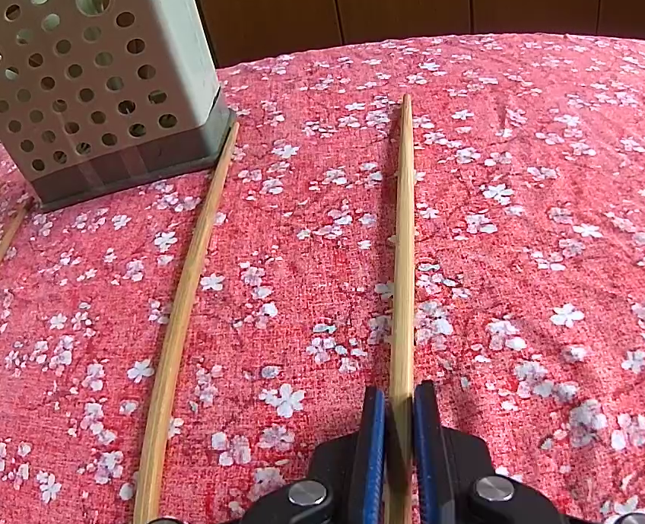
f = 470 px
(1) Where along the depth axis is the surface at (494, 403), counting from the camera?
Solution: 4.9in
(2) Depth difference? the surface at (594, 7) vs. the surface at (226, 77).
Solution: 31.3in
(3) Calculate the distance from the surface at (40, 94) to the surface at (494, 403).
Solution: 9.8in
